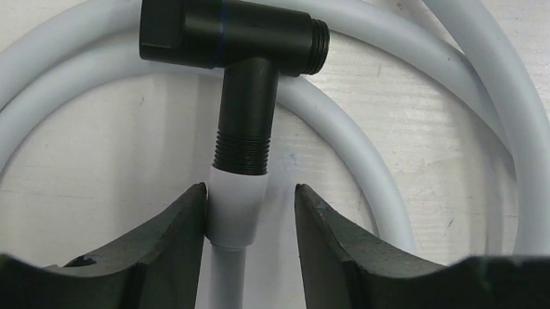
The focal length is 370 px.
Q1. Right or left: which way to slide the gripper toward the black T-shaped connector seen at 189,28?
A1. left

